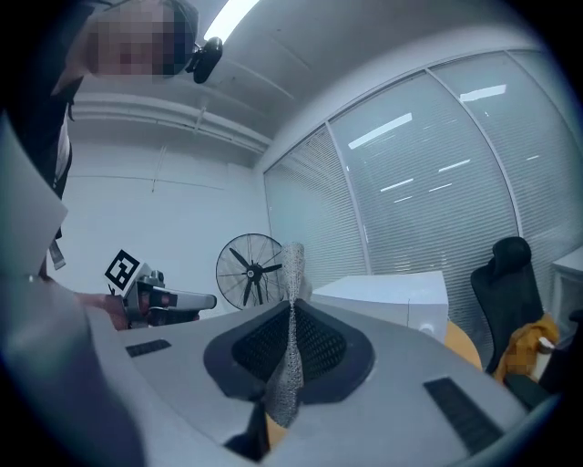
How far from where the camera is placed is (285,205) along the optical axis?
1.532 meters

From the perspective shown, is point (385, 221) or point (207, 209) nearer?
point (385, 221)

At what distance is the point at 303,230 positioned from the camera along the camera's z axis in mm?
1343

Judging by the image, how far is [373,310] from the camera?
31.3 cm

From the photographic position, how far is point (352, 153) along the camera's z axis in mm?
975

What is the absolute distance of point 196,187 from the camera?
4.466ft

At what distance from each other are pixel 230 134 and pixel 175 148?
2.348ft

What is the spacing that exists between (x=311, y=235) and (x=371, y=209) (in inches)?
22.79

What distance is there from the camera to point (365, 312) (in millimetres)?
330

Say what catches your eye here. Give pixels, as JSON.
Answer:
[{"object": "cloth", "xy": [292, 337]}]

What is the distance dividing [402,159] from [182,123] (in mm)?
2077

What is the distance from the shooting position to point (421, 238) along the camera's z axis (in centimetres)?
66.2

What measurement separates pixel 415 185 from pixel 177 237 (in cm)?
202.3

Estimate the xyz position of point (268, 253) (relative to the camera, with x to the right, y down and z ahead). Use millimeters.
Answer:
(-234, 181, 1305)

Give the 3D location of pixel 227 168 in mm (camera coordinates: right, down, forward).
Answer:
(-890, -899, 1672)

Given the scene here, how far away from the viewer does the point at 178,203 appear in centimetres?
121.0

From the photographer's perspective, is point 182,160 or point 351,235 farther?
point 182,160

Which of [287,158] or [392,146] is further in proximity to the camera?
[287,158]
